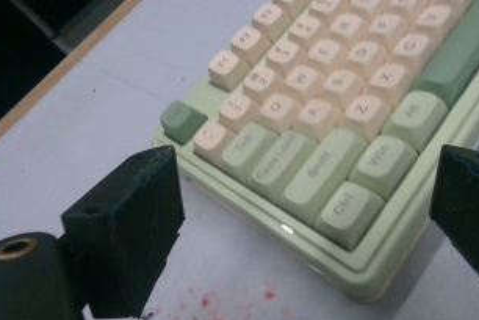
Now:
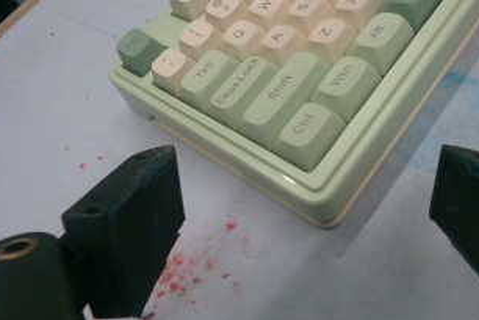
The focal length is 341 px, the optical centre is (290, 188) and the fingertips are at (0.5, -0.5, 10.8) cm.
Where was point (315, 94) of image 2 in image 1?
[353, 172]
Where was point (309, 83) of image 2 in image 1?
[347, 161]
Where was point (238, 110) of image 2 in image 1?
[279, 186]
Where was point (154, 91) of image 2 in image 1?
[194, 160]
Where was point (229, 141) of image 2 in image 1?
[269, 216]
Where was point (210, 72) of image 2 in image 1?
[249, 146]
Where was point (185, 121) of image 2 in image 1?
[226, 192]
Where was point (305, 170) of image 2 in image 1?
[346, 248]
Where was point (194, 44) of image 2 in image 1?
[234, 117]
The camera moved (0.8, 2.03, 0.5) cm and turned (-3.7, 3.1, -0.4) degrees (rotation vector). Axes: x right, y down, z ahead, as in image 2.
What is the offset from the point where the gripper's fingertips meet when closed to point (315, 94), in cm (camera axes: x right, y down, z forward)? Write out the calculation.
In image 1: (353, 172)
Lens distortion: small
Without the rotation = (353, 172) rotated by (3.7, -3.1, 0.4) degrees = (335, 150)
Disparity in y = 150 - 94 = 56 px
Pixels from centre = 150 - 188 = -38 px
Depth = (focal length * move down - pixels from centre * move ahead) / disparity = (341 * 2.03 - (-38) * 0.5) / 56 = (692.23 - (-19)) / 56 = 711.23 / 56 = 12.7 cm
Right of the camera = (x - centre x) * depth / focal length = (315 - 290) * 12.7 / 341 = 0.9 cm
Down from the camera = (y - centre y) * depth / focal length = (94 - 188) * 12.7 / 341 = -3.5 cm
Offset = (right, down, depth) - fingertips = (0.9, -3.5, 12.7) - (0.5, -0.5, 10.8) = (0.4, -3.0, 1.9) cm
If I closed now, would that point be between the fingertips? no
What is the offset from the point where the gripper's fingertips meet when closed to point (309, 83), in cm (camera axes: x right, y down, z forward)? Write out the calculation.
In image 1: (347, 161)
Lens distortion: small
Without the rotation = (347, 161) rotated by (3.7, -3.1, 0.4) degrees = (329, 139)
Disparity in y = 139 - 83 = 56 px
Pixels from centre = 139 - 188 = -49 px
Depth = (focal length * move down - pixels from centre * move ahead) / disparity = (341 * 2.03 - (-49) * 0.5) / 56 = (692.23 - (-24.5)) / 56 = 716.73 / 56 = 12.8 cm
Right of the camera = (x - centre x) * depth / focal length = (309 - 290) * 12.8 / 341 = 0.7 cm
Down from the camera = (y - centre y) * depth / focal length = (83 - 188) * 12.8 / 341 = -3.9 cm
Offset = (right, down, depth) - fingertips = (0.7, -3.9, 12.8) - (0.5, -0.5, 10.8) = (0.2, -3.4, 2.0) cm
If I closed now, would that point be between the fingertips? no
